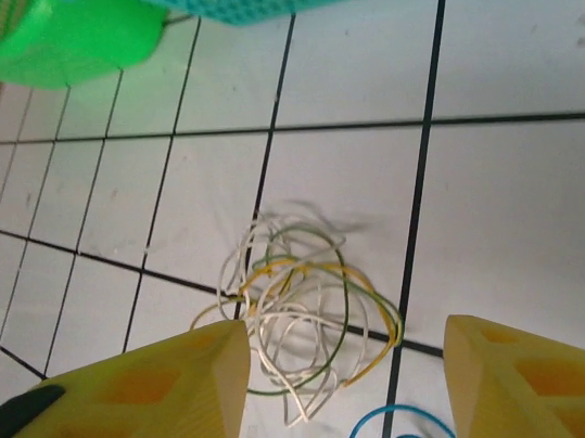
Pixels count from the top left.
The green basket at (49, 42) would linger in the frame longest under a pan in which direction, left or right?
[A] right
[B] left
[B] left
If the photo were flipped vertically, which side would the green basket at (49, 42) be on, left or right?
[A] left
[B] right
[A] left
